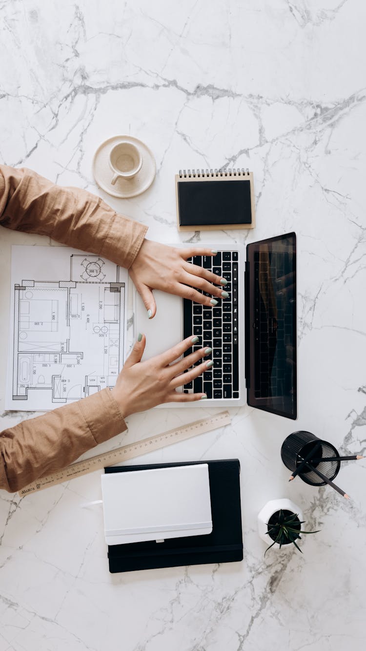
Query: What's the camera's distance to the laptop keyboard? Roughly is fine.
Result: The scene depth at the laptop keyboard is 97 cm.
Query: Checking: how far is the wooden ruler from my camera right now? Roughly is fine.
Result: From the look of it, the wooden ruler is 99 cm from the camera.
Query: Width of the blueprint paper near (64, 326) please. Roughly is fine.
Result: Width-wise, the blueprint paper near (64, 326) comes in at 30 cm.
Query: What is the distance between the camera and the black notebook near (190, 545)? Roughly is fine.
Result: The distance between the camera and the black notebook near (190, 545) comes out to 99 cm.
